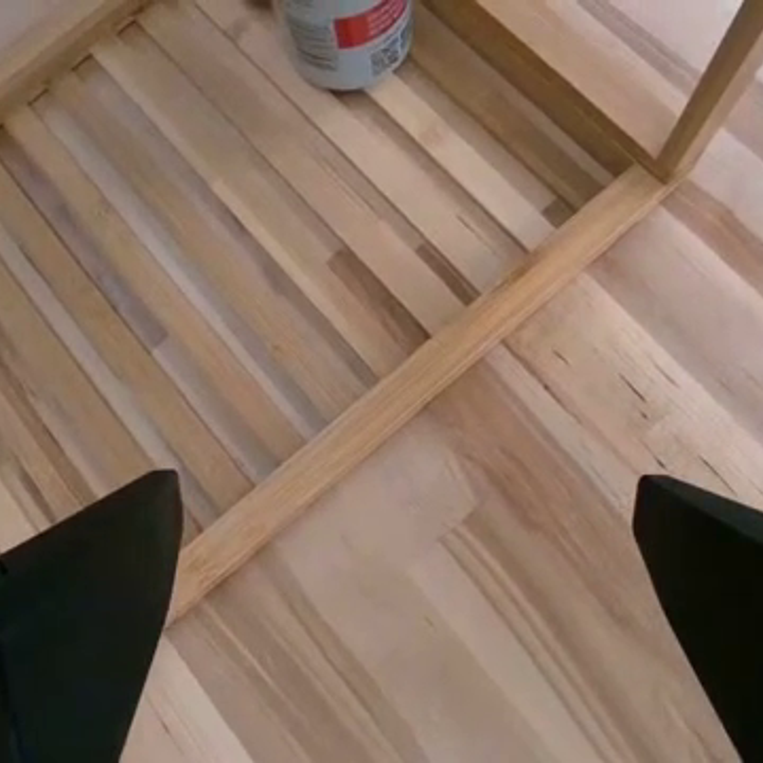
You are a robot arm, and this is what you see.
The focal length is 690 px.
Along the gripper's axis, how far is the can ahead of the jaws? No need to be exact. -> 21 cm
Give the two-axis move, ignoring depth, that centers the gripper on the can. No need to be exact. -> 2 cm to the left, 9 cm up
